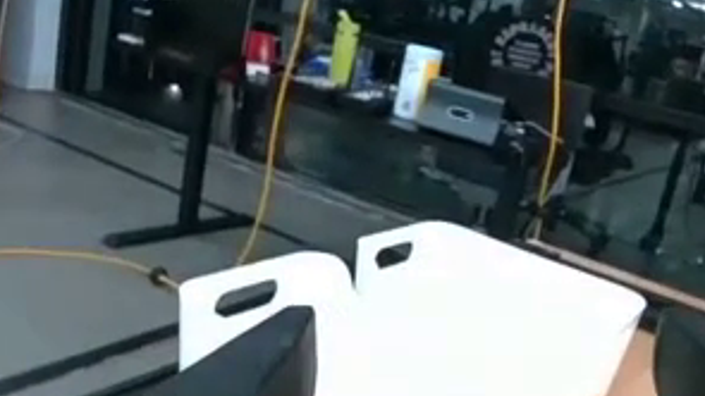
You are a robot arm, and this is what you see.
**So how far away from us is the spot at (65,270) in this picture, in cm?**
That's 270.8 centimetres.

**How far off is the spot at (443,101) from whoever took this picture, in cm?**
I'd say 221.5 centimetres.

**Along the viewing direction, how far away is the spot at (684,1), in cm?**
I'd say 265.4 centimetres.

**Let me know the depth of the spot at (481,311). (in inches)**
Somewhere near 25.5 inches.

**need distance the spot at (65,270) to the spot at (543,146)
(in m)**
It comes to 1.650 metres.

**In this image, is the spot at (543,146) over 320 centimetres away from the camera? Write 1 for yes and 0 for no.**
0

